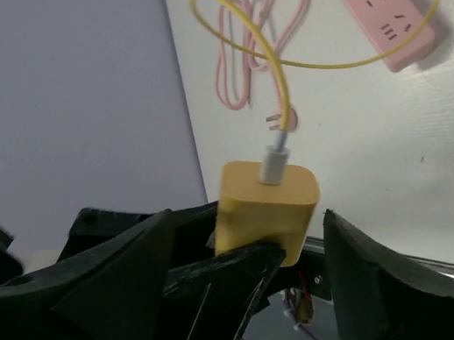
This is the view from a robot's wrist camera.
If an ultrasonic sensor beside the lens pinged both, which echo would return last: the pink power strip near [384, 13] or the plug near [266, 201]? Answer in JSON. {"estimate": "the pink power strip"}
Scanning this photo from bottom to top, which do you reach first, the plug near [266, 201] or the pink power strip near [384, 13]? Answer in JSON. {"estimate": "the plug"}
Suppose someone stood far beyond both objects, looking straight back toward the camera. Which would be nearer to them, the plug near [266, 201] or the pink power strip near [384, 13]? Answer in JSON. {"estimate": "the pink power strip"}
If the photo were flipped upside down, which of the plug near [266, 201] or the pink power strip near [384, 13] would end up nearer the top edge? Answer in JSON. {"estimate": "the plug"}
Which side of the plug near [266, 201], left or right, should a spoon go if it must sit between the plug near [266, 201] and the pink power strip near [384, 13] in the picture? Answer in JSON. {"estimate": "right"}
